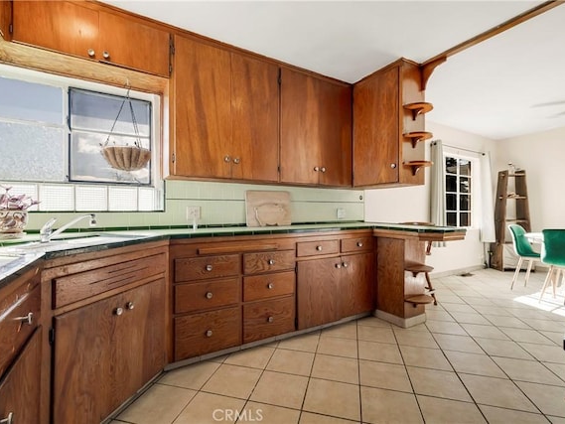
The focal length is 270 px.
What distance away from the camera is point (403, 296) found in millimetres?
2564

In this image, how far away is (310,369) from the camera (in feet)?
6.16

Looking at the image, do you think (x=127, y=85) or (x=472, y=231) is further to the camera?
(x=472, y=231)

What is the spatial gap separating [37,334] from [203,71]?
1.95 meters

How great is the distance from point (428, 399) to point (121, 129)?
9.31 ft

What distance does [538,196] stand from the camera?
5082mm

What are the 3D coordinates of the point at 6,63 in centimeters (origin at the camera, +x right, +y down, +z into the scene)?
(-178, -96, 171)

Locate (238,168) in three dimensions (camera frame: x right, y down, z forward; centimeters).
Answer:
(-37, -37, 231)

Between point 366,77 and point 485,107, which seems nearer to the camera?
point 366,77

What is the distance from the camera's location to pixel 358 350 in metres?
2.16

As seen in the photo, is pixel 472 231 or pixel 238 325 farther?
pixel 472 231

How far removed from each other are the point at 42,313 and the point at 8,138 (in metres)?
1.49

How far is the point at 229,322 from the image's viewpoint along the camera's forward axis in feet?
6.62

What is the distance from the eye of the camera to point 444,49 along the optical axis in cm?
237

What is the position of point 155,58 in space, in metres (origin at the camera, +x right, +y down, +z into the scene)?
(-0.92, -1.11, 1.94)

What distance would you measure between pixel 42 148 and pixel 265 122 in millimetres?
1686

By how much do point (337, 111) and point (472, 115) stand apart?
8.58 ft

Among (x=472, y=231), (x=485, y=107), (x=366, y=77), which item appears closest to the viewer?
(x=366, y=77)

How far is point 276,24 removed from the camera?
2.01 metres

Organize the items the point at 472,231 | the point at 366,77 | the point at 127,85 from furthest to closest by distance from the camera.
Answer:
the point at 472,231, the point at 366,77, the point at 127,85

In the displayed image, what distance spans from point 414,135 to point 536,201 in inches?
168

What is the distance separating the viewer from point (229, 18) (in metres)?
1.94

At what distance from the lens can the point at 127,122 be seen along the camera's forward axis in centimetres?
223
